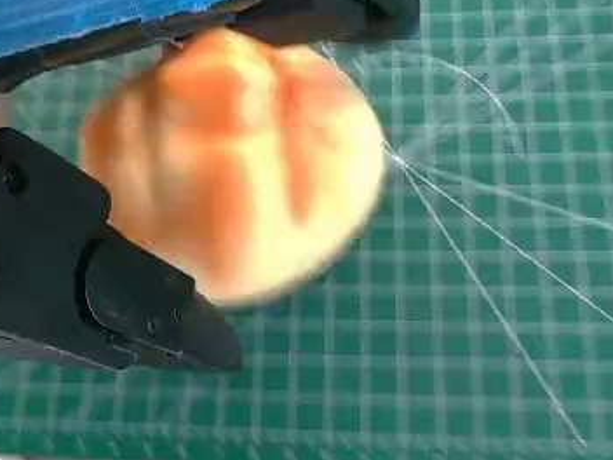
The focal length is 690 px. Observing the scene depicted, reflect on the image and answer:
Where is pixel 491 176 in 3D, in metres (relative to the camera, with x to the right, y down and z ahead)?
(0.051, -0.015, 0.192)

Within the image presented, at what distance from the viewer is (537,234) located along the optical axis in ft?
0.61

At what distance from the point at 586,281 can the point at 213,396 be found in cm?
10.2

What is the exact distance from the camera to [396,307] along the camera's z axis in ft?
0.60

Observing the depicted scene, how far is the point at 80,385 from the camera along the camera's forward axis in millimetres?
187

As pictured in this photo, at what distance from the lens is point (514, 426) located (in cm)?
17.4

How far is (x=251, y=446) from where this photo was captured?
17.8cm

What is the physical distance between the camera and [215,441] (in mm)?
179

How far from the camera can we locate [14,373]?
0.621 ft

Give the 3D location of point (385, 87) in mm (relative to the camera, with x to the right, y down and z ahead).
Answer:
(23, -42, 202)

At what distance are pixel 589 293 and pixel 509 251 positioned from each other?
22 millimetres

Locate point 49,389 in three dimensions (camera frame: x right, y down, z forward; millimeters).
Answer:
(-71, 44, 187)

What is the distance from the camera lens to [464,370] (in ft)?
0.58

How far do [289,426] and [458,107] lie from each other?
101mm

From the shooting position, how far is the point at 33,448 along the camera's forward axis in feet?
0.60

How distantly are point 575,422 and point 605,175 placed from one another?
2.60 inches

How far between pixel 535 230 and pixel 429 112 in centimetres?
4.5

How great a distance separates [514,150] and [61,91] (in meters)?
0.14
